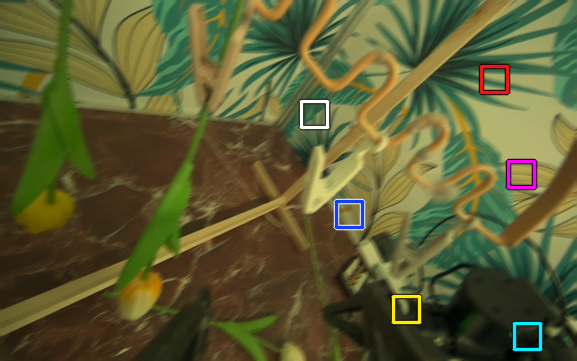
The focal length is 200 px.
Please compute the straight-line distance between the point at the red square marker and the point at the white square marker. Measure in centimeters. about 51.4 cm
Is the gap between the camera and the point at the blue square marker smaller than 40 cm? no
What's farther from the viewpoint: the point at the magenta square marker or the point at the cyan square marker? the point at the magenta square marker
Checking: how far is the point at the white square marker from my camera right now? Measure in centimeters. about 81.6 cm
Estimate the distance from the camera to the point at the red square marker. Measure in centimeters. about 49.6 cm
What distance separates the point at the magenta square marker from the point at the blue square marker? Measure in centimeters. about 46.2 cm
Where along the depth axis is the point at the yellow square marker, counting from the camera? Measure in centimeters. about 26.4 cm
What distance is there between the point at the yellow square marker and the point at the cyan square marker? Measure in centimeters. about 10.5 cm
